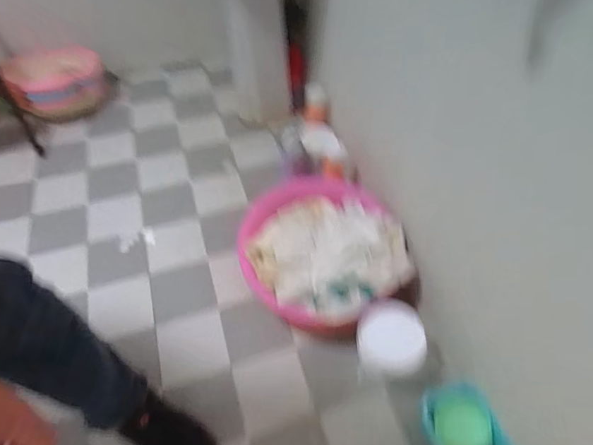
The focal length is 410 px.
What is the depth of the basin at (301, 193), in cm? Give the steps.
Opposite edges: (335, 178), (286, 323)
Real span: about 36.4 cm
Span in pixels = sqrt((335 - 286)^2 + (323 - 178)^2) = 153 px
Distance from the camera = focal length * real span / span in pixels = 410 * 36.4 / 153 = 97.5 cm
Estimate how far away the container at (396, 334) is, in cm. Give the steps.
Opposite edges: (392, 299), (392, 378)
Real span: about 16.7 cm
Span in pixels = 378 - 299 = 79 px
Distance from the camera = focal length * real span / span in pixels = 410 * 16.7 / 79 = 86.7 cm
